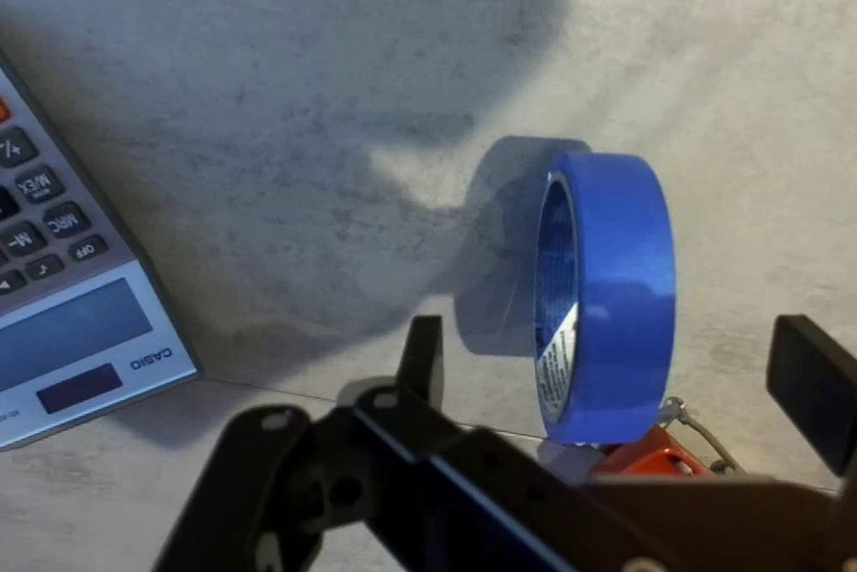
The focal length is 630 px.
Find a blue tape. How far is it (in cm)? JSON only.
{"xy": [630, 300], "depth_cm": 15.8}
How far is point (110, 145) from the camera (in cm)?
22.7
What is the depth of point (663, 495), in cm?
9.3
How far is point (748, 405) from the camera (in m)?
0.29
